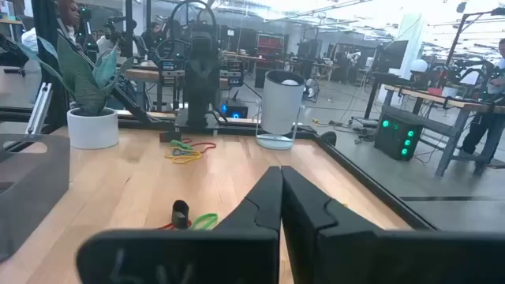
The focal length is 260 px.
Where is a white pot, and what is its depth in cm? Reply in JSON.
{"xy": [93, 130], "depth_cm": 54.1}
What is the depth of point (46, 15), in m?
0.588
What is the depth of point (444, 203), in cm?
235.4
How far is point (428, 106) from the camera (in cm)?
356.7
